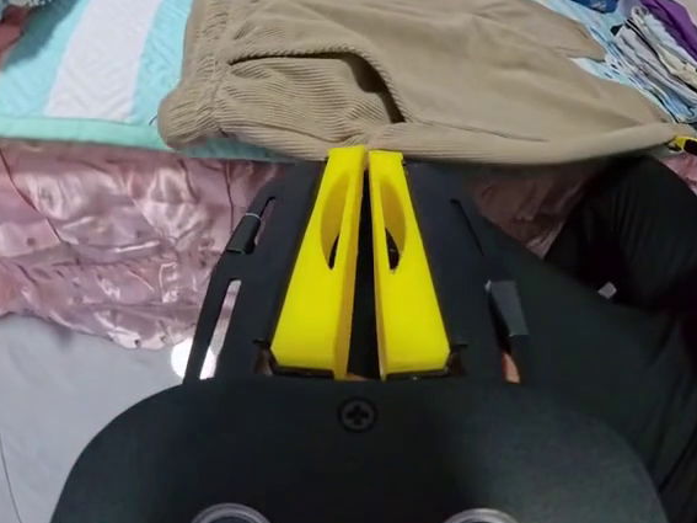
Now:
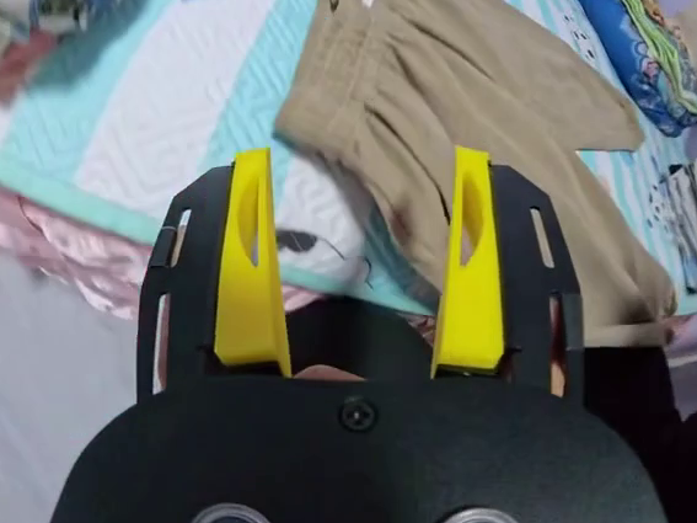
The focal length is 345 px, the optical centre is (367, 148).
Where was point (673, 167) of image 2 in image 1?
[614, 29]
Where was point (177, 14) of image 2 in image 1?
out of view
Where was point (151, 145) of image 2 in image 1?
[99, 72]
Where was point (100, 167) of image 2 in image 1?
[63, 97]
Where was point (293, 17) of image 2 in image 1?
out of view
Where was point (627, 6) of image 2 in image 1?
out of view
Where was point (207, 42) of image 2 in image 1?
[128, 6]
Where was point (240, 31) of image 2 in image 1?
out of view
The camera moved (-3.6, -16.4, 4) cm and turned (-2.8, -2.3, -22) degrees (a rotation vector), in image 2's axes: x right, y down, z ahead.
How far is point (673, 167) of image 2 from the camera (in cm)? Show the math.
In image 1: (614, 29)
Lens distortion: too large to triangulate
Depth by eye ≈ 89.9 cm
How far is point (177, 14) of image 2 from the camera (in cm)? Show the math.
In image 1: out of view, so can't triangulate
Depth by eye ≈ 25.7 cm
